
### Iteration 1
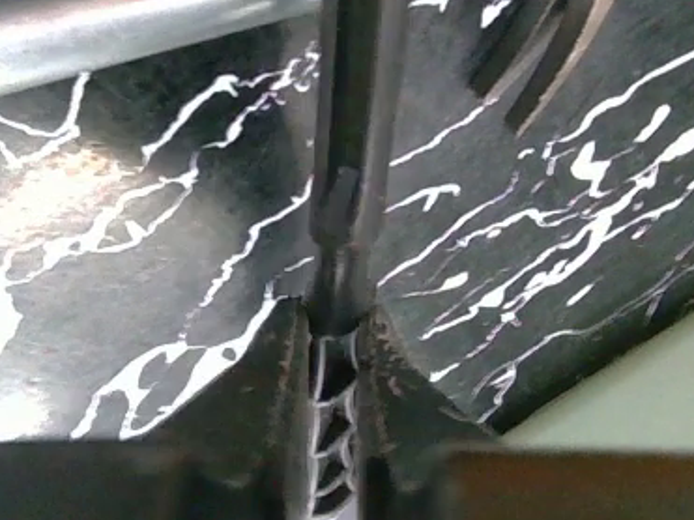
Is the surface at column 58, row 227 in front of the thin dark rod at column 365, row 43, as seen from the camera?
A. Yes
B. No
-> B

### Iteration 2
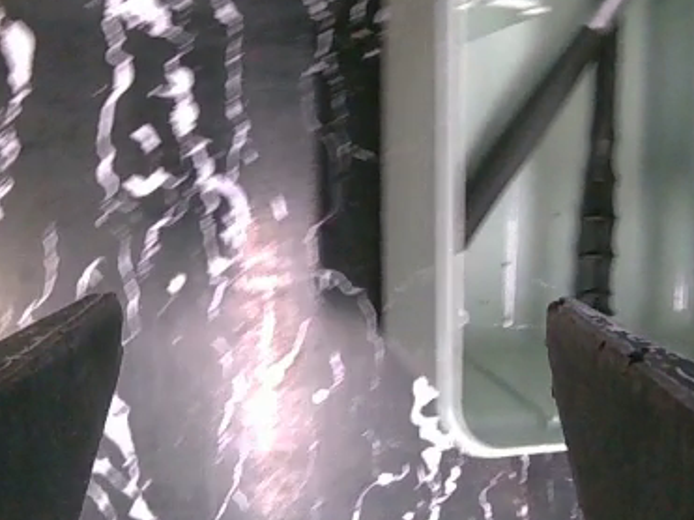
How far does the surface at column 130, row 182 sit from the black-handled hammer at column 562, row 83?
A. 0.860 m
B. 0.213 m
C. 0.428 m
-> B
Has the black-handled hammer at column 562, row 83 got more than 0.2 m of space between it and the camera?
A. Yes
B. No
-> A
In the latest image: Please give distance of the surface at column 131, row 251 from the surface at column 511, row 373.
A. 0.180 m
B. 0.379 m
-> A

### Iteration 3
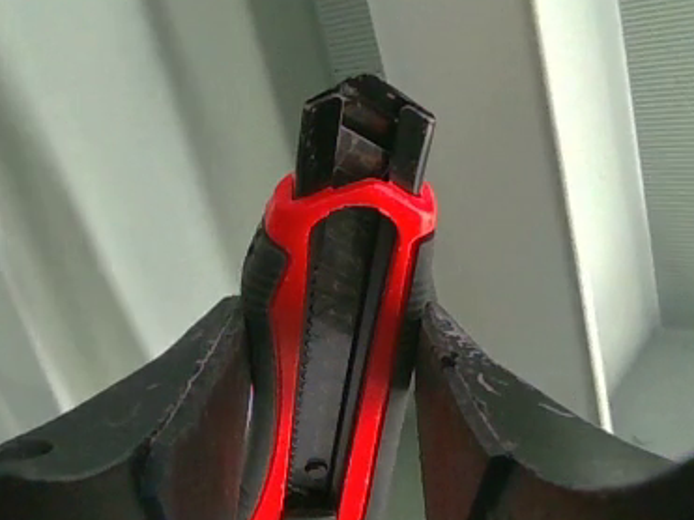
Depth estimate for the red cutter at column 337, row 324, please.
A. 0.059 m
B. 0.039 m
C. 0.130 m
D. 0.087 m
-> C
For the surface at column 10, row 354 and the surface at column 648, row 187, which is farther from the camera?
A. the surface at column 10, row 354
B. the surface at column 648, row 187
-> B
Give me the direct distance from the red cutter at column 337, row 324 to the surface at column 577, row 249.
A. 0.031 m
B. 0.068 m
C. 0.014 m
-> B
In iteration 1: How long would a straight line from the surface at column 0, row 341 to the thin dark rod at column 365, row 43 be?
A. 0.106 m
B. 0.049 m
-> A
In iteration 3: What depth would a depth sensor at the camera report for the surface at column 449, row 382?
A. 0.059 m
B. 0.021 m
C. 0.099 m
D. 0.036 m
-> C
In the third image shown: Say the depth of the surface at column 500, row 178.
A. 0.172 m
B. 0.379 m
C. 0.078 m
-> A
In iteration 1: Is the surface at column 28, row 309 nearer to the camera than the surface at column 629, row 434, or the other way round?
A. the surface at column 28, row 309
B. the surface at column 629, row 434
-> A
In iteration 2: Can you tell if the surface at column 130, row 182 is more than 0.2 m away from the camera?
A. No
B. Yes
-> B
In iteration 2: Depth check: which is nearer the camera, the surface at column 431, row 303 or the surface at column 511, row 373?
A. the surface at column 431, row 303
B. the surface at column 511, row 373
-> A
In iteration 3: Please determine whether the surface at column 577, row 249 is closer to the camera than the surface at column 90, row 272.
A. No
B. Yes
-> B
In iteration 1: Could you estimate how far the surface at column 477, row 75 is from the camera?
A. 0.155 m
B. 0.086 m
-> A
